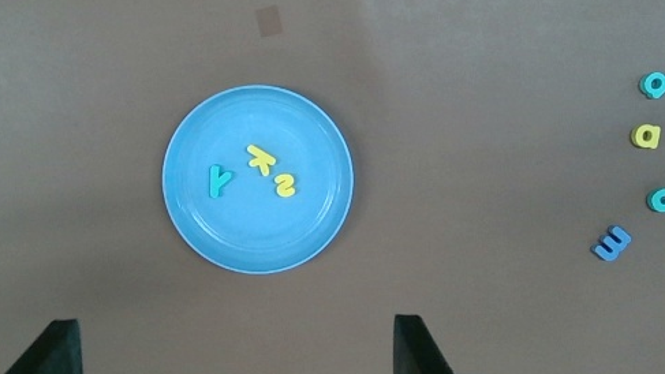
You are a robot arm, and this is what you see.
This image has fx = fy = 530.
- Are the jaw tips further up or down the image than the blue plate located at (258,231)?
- Down.
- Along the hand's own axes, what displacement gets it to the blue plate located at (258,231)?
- Left 0.6 cm / down 8.5 cm / forward 40.0 cm.
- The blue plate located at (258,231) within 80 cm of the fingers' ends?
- Yes.
